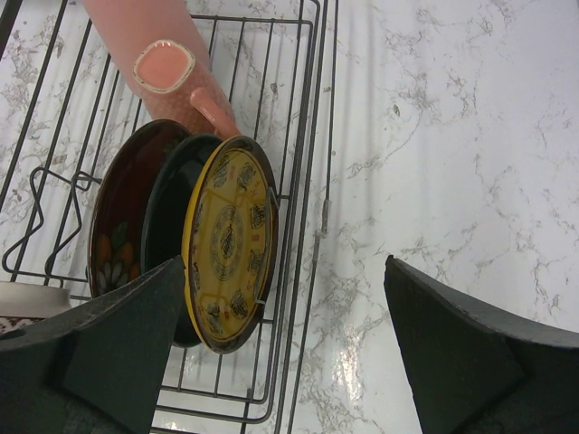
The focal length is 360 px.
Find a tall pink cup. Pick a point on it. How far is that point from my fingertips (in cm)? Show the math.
Where the fingertips would meet: pixel (283, 267), depth ≈ 14.9 cm
Tall pink cup: pixel (129, 24), depth ≈ 25.9 cm
Forward = object depth - fingertip depth = 25.9 - 14.9 = 11.0 cm
Right of the fingertips ≈ -11.5 cm
Down from the fingertips ≈ -16.3 cm
Straight-line distance = √(forward² + right² + down²) = √(11.0² + (-11.5)² + (-16.3)²) = 22.8 cm
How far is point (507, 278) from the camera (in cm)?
31.4
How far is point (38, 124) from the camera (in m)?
0.37
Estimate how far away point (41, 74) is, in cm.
38.9
